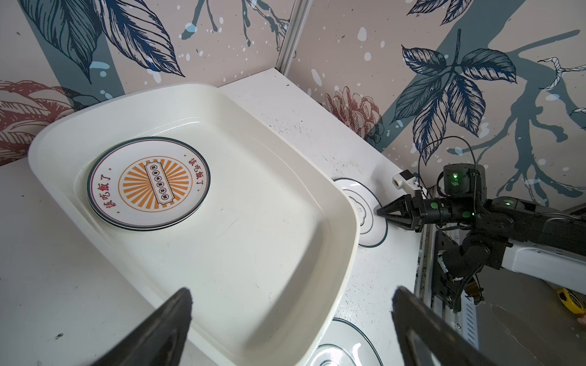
(1) How far is pixel column 418, row 256 beyond pixel column 48, row 273 as seen from the camera? A rough figure will do.
Solution: 262 millimetres
(2) i need the depth for pixel column 225, row 277
A rough figure will do.
Solution: 339 millimetres
(3) Could you estimate how far pixel column 529, row 58 is from the camera? A rough figure will do.
Solution: 481 millimetres
(4) Work out which of pixel column 62, row 201 and pixel column 175, row 198 is closer to the camera.
Solution: pixel column 62, row 201
(5) How far from pixel column 175, row 198 is pixel column 418, row 256? A rough figure will do.
Solution: 580 millimetres
(6) does pixel column 260, row 311 sit further than 140 millimetres away from the lens
Solution: yes
(7) Roughly how far is pixel column 225, row 277 from pixel column 48, row 273 in the actual scene? A rough figure will do.
Solution: 224 millimetres
